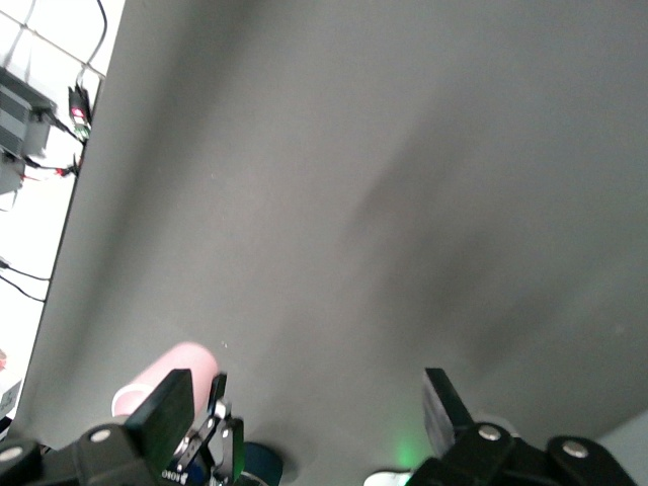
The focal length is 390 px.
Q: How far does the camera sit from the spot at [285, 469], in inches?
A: 41.1 inches
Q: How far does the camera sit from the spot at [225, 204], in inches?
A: 29.0 inches
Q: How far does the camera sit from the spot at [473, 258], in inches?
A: 27.4 inches
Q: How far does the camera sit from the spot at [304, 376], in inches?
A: 34.9 inches
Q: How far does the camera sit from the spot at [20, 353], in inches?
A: 40.8 inches
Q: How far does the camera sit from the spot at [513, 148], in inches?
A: 23.8 inches
